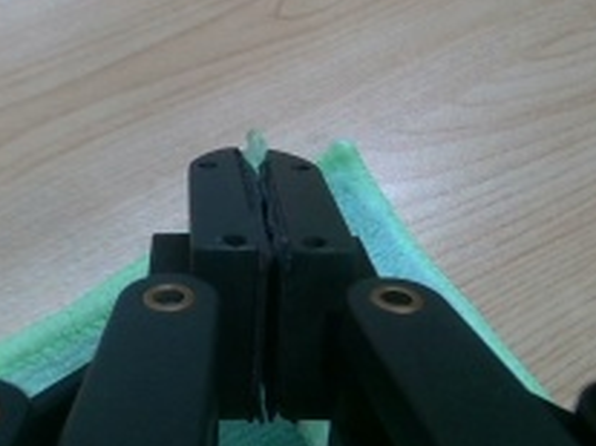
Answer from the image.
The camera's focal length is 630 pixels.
Along the camera's viewing axis, the point at (364, 133) is 17.9 cm out.
Along the camera's viewing axis, the point at (321, 366) is 8.7 cm out.
From where the picture was taken, the point at (142, 392) is about 5.9 cm away.
The point at (292, 21) is at a depth of 19.0 cm.
The camera's distance to the point at (424, 1) comes out to 20.6 cm.
The depth of the point at (113, 384) is 6.0 cm.
Going straight from the point at (321, 366) to the point at (364, 133) covers 10.3 cm.
In the real scene, the point at (142, 392) and the point at (113, 384) are separated by 0.3 cm, point to point.
